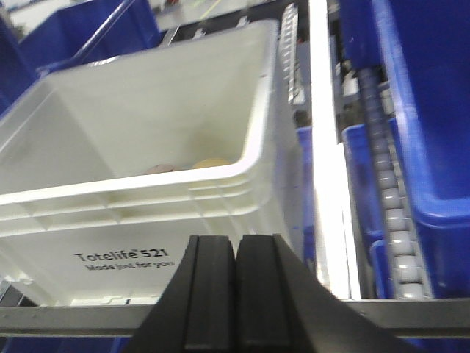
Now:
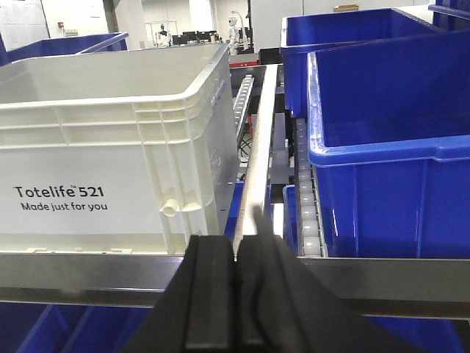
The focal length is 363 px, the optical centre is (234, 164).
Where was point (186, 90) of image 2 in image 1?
[246, 153]
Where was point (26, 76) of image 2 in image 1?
[54, 96]
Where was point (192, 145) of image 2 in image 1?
[261, 211]
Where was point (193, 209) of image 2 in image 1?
hidden
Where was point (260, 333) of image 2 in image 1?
on the gripper
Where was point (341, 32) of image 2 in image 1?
out of view
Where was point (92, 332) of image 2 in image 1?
hidden
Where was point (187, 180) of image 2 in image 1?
hidden
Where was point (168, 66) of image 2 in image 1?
[205, 61]
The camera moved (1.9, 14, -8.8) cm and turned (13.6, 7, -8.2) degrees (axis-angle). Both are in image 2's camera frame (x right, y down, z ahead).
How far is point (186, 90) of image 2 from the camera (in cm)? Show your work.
Match in image 1: (246, 153)
Lens distortion: small
Corrected for the turn = (246, 153) rotated by (-13.6, -7, 8.2) degrees = (196, 239)
Shift in y = 239 - 90 = 149 px
Pixels from centre = 239 - 164 = 75 px
Depth = (focal length * move down - pixels from centre * move ahead) / shift = (363 * 14 - 75 * (-8.8)) / 149 = (5082 - (-660)) / 149 = 5742 / 149 = 38.5 cm
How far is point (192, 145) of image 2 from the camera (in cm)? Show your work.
Match in image 1: (261, 211)
Lens distortion: small
Corrected for the turn = (261, 211) rotated by (-13.6, -7, 8.2) degrees = (203, 303)
Shift in y = 303 - 145 = 158 px
Pixels from centre = 303 - 164 = 139 px
Depth = (focal length * move down - pixels from centre * move ahead) / shift = (363 * 14 - 139 * (-8.8)) / 158 = (5082 - (-1223.2)) / 158 = 6305.2 / 158 = 39.9 cm
